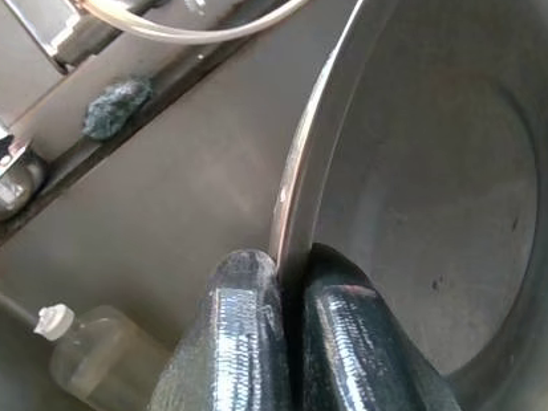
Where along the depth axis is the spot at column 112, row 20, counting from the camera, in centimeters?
The depth of the spot at column 112, row 20 is 36.9 centimeters.
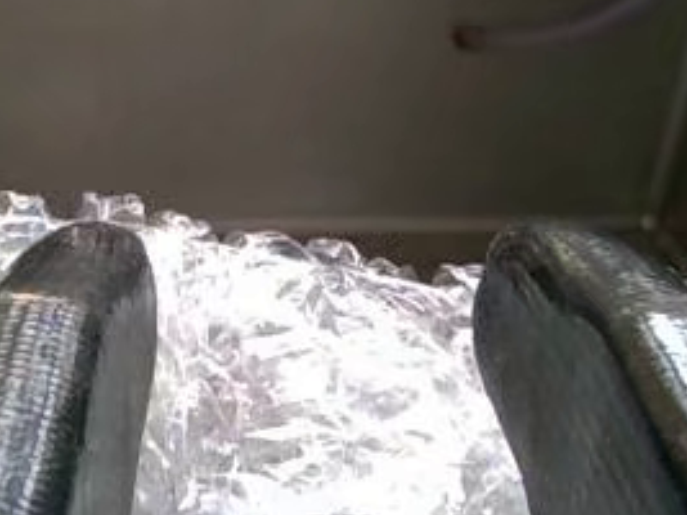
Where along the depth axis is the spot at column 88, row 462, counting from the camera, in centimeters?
The depth of the spot at column 88, row 462 is 7.1 centimeters.
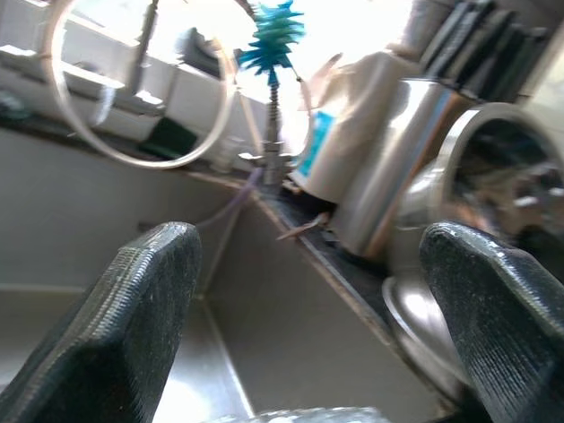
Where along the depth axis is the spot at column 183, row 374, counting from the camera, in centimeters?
The depth of the spot at column 183, row 374 is 48.6 centimeters.
